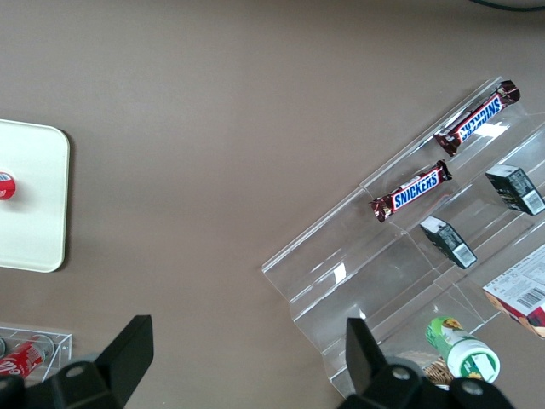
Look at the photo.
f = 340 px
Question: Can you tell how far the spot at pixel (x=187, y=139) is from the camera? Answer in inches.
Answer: Somewhere near 23.2 in.

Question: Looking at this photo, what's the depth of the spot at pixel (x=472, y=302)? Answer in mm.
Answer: Close to 574 mm.

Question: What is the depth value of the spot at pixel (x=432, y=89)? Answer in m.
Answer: About 0.575 m from the camera.

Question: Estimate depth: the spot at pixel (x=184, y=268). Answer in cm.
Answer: I'd estimate 61.9 cm.

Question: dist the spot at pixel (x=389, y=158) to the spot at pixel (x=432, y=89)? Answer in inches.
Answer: Straight line: 5.2 in.

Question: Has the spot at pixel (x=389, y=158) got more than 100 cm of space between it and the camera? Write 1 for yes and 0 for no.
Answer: 0

